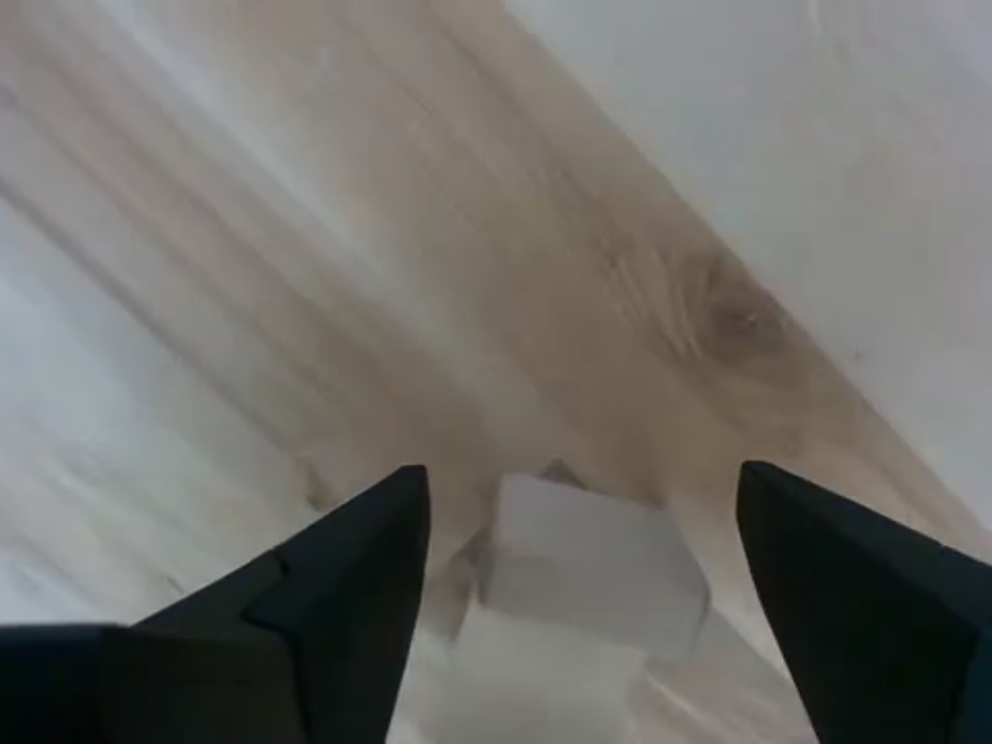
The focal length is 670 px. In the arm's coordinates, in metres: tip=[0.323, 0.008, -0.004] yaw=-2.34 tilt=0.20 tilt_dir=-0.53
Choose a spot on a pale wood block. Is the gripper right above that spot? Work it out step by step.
Pale wood block: pixel (590, 583)
Where the gripper would land: (582, 487)
Error right in the picture ≈ 0.002 m
Error up in the picture ≈ -0.015 m
Picture right, in the arm's axes = (cos(yaw), sin(yaw)) = (cos(-2.34), sin(-2.34)) = (-0.696, -0.718)
Picture up, in the arm's axes = (-sin(yaw), cos(yaw)) = (0.718, -0.696)
Move = error right × picture right + error up × picture up = 0.002 × (-0.696, -0.718) + (-0.015) × (0.718, -0.696) = (-0.012, 0.009) m
Target = tip + move = (0.323, 0.008) + (-0.012, 0.009) = (0.311, 0.017) m
Length of the move = √((-0.012)² + 0.009²) = 0.015 m
Lined up (within 0.02 m)? 0.015 < 0.02, so yes
